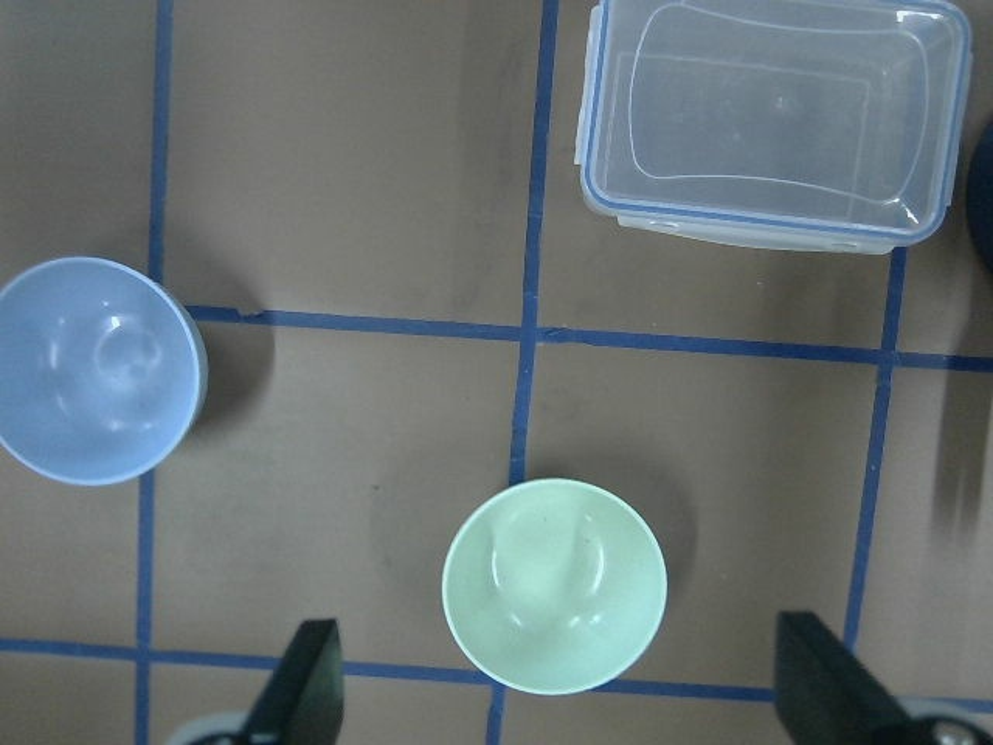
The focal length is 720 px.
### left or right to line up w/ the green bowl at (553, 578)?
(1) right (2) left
(1)

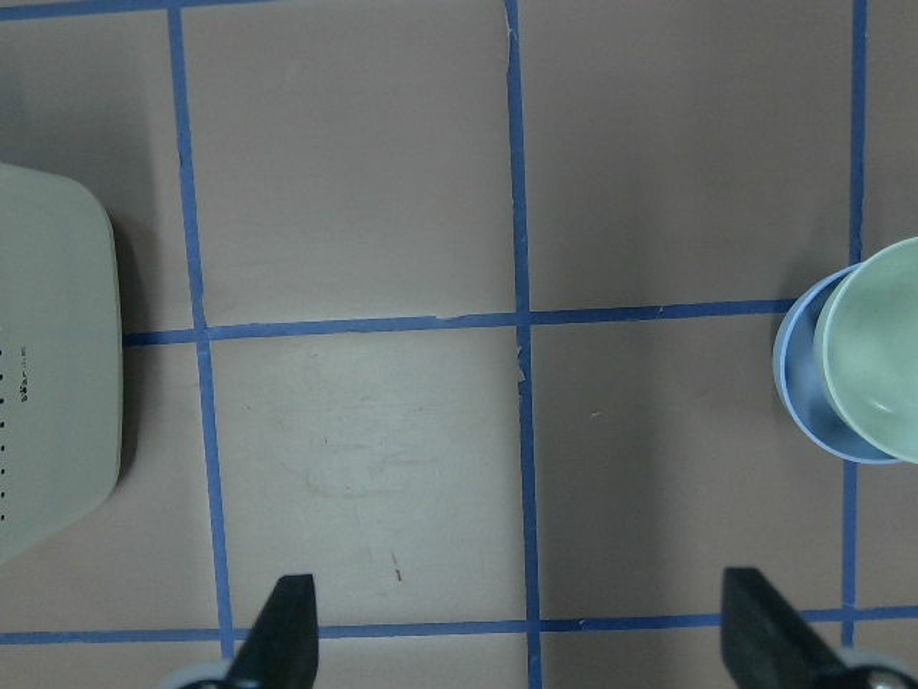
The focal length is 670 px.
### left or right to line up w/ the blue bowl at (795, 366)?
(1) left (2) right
(2)

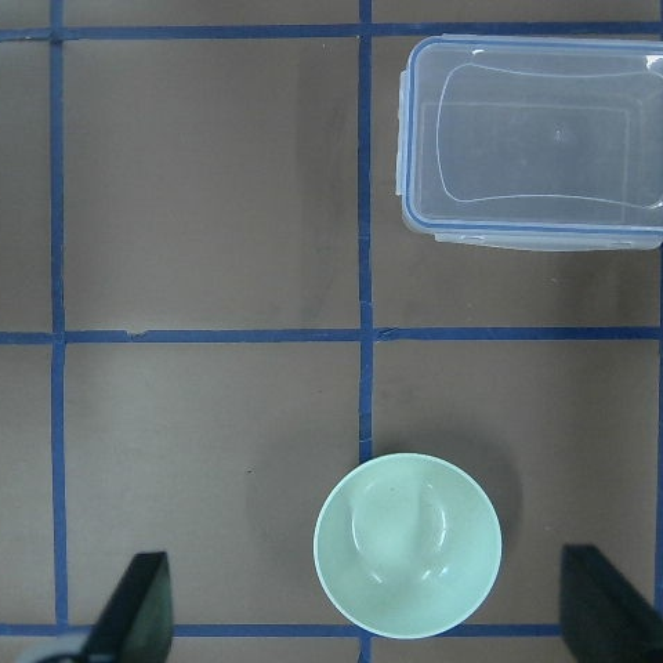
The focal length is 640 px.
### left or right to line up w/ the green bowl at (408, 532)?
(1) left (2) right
(2)

